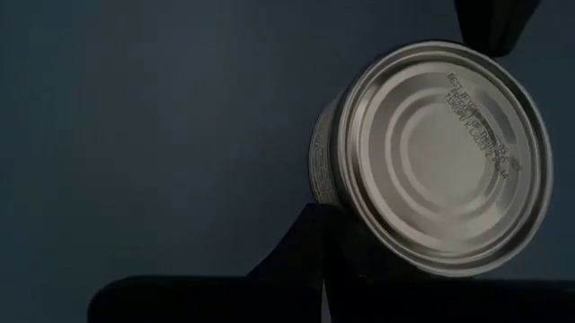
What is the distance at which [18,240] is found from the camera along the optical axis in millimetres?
109

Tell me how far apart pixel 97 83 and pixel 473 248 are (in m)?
0.154

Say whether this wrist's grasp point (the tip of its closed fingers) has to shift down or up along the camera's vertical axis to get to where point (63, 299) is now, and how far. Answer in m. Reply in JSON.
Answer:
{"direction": "down", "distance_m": 0.033}

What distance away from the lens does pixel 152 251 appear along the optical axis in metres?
0.116

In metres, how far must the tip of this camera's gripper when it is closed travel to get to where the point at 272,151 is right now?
0.035

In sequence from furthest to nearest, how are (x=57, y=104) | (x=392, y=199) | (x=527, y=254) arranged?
1. (x=527, y=254)
2. (x=57, y=104)
3. (x=392, y=199)

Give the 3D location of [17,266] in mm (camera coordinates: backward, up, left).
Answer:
(-108, -38, 101)

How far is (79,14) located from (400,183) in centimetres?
14.5

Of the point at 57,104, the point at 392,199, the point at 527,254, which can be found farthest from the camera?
the point at 527,254

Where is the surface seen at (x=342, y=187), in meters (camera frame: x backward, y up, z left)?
(-0.096, -0.008, -0.017)

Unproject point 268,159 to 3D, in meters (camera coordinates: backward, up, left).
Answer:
(-0.127, 0.002, 0.009)

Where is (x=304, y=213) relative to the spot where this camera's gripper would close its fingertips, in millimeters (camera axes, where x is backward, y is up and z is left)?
(17, 3, 6)

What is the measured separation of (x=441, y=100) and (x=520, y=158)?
0.035 meters

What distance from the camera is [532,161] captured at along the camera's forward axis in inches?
3.99

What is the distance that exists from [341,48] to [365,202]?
8.1cm

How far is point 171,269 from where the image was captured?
0.116 metres

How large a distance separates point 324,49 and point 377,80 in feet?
0.163

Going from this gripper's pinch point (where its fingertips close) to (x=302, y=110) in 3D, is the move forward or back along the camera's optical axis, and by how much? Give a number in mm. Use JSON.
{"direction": "forward", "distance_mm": 23}

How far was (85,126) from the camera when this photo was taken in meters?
0.118

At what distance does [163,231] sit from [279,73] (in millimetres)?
84

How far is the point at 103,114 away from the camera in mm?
119

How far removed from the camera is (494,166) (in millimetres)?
100

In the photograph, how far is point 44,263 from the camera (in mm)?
110

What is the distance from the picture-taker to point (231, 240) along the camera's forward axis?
0.121 meters

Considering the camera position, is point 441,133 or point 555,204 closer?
point 441,133

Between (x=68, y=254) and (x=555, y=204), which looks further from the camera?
(x=555, y=204)

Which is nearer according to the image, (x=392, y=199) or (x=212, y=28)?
(x=392, y=199)
